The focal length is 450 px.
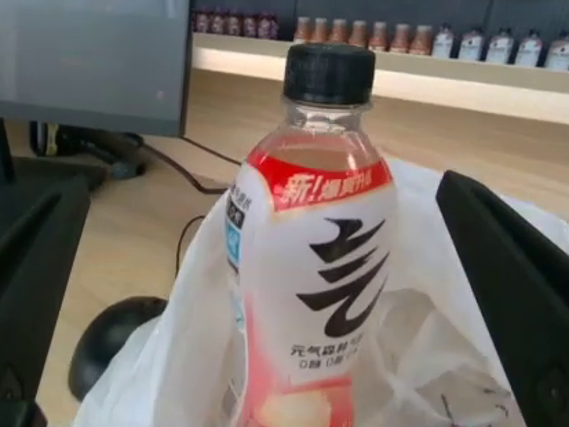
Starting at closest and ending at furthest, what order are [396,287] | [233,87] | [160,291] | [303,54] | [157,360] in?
[303,54] < [157,360] < [396,287] < [160,291] < [233,87]

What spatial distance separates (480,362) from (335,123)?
21.3 centimetres

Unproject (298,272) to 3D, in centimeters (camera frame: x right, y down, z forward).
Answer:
(0.4, 1.9, 14.9)

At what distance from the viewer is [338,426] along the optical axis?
0.200 metres

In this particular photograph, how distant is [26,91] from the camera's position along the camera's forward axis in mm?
393

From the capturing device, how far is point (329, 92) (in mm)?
138

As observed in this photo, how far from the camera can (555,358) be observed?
0.271ft

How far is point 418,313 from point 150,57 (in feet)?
0.957

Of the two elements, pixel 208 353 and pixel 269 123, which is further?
pixel 269 123

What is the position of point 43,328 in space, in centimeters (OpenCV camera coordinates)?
(-4.8, 2.3, 8.5)

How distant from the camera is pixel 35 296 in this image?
0.080 meters

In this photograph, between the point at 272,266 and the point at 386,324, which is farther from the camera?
the point at 386,324

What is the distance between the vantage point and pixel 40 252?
8.4 cm

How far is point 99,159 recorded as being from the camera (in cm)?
57.0

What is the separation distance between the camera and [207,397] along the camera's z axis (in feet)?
0.657

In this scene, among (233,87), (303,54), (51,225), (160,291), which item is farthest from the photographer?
(233,87)

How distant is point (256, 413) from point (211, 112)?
0.374 meters

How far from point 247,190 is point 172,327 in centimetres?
7.6

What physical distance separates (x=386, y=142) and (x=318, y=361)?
30.6 centimetres

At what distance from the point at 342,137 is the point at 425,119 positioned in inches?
11.59

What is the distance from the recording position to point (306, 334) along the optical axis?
0.534 ft

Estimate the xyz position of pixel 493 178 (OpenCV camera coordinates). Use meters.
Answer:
(0.180, -0.031, 0.415)

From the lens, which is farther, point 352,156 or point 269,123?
point 269,123
